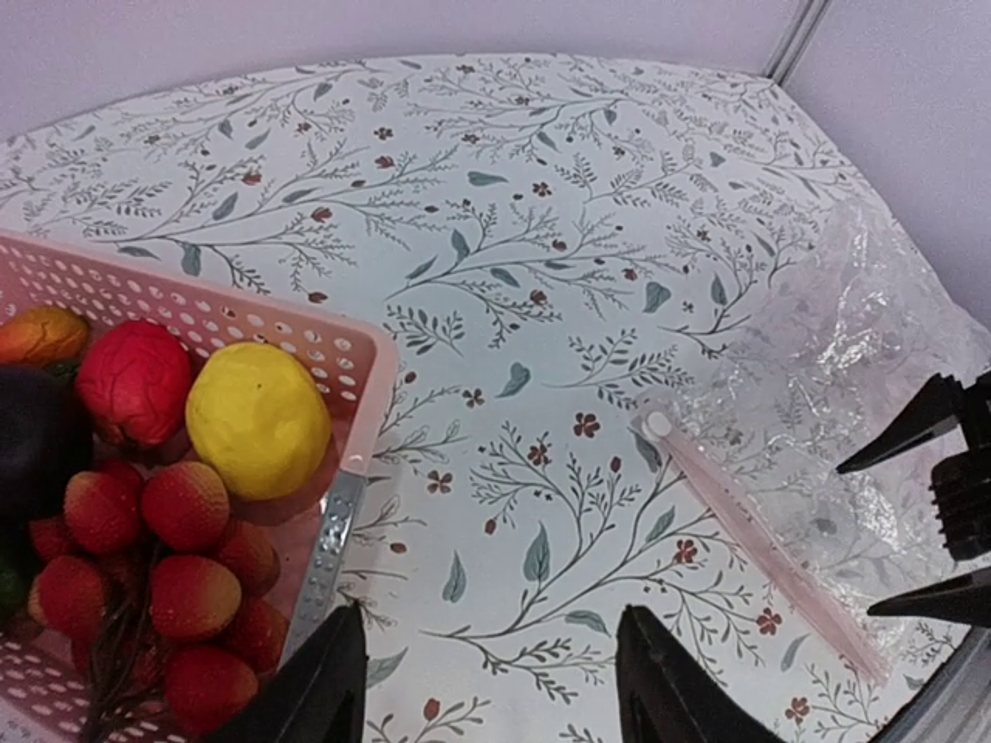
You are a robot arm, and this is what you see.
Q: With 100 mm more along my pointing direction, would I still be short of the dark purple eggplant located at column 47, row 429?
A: no
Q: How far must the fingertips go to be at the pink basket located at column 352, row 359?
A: about 165 mm
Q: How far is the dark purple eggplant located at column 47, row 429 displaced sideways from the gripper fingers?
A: 186 mm to the left
